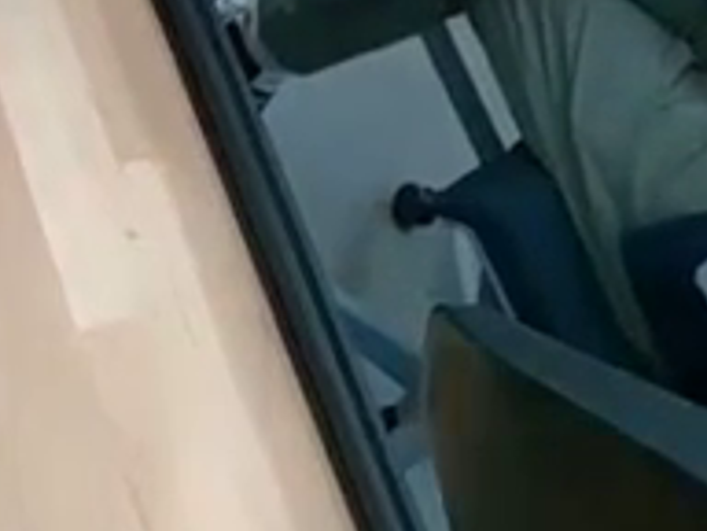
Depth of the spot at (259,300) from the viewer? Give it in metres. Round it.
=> 0.55 metres
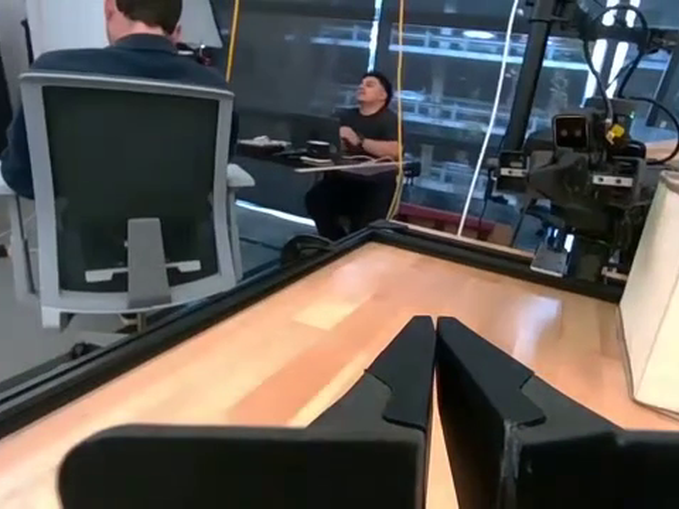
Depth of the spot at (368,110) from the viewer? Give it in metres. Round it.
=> 2.53 metres
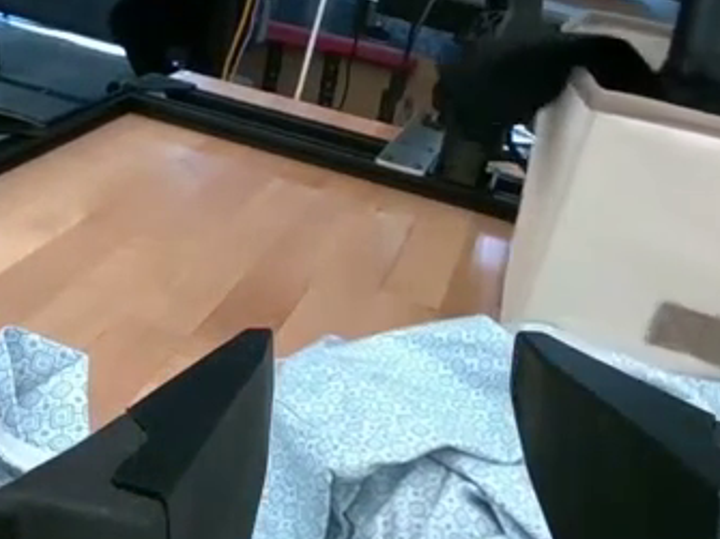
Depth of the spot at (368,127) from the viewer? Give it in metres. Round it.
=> 0.84 metres
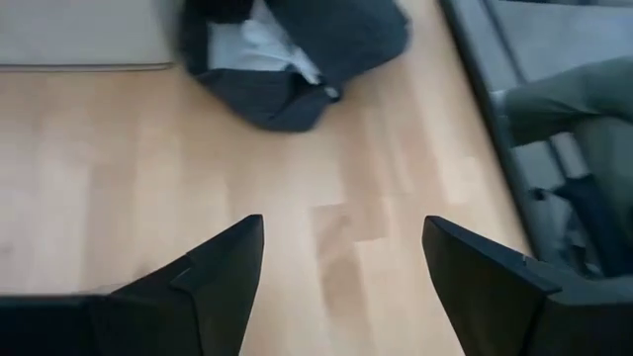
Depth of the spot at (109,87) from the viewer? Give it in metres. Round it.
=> 0.39 metres
